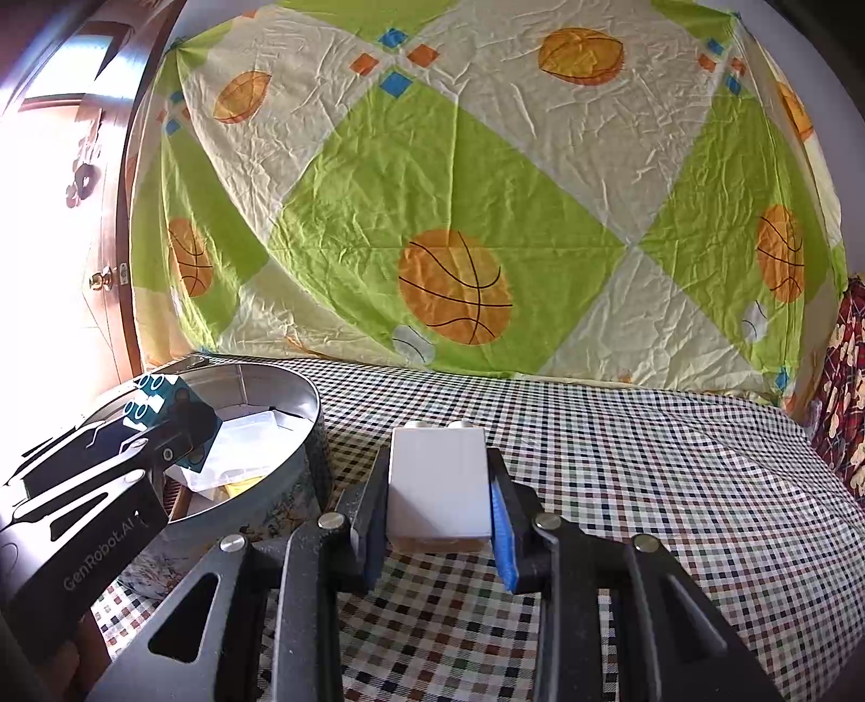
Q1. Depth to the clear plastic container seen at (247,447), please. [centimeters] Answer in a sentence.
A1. It's about 21.1 cm away.

